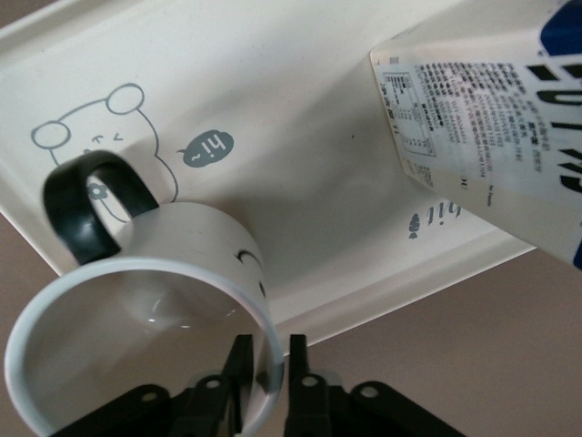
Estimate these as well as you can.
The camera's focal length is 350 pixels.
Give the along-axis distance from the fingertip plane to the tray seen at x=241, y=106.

About 2.3 cm, forward only.

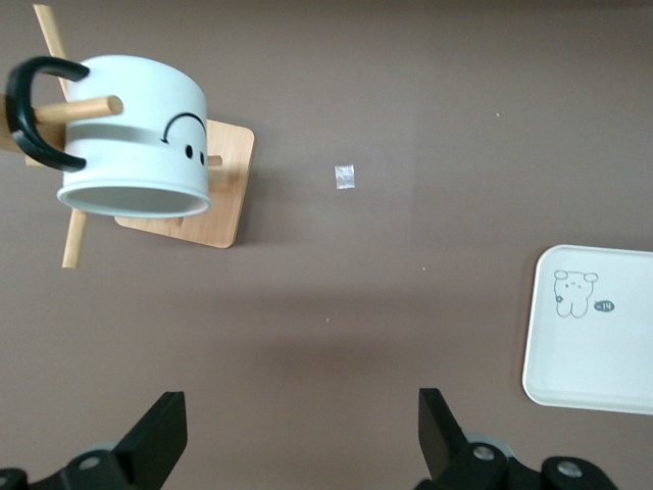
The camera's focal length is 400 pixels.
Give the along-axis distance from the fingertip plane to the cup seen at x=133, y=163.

About 8.0 cm, forward only.

